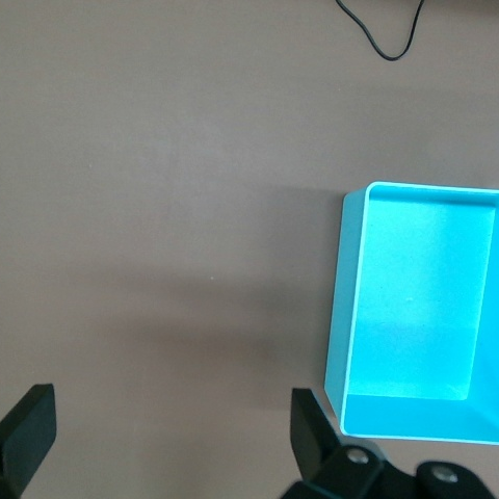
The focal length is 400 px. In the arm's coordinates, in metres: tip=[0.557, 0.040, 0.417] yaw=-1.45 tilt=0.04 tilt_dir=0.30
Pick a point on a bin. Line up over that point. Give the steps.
Bin: at (336, 313)
Spot straight below the gripper: (195, 270)
Error right in the picture ≈ 0.198 m
Error up in the picture ≈ -0.060 m
Picture right, in the arm's axes = (cos(yaw), sin(yaw)) = (cos(-1.45), sin(-1.45)) = (0.121, -0.993)
Picture up, in the arm's axes = (-sin(yaw), cos(yaw)) = (0.993, 0.121)
Move = error right × picture right + error up × picture up = 0.198 × (0.121, -0.993) + (-0.060) × (0.993, 0.121) = (-0.036, -0.204) m
New position = tip + move = (0.557, 0.040) + (-0.036, -0.204) = (0.521, -0.164) m
Length of the move = √((-0.036)² + (-0.204)²) = 0.207 m
Lined up to begin with (within 0.02 m)? 0.207 ≥ 0.02, so no
